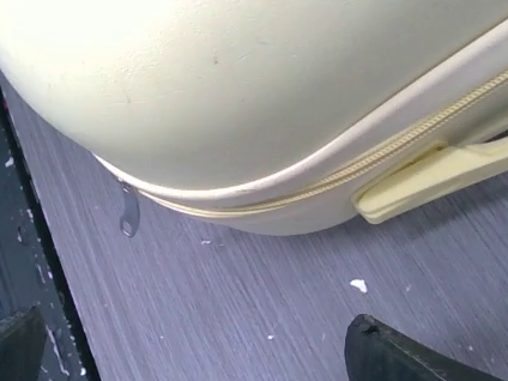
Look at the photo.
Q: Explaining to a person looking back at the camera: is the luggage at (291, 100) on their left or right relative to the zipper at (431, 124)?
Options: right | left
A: right
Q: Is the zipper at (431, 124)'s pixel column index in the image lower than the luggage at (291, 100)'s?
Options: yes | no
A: no
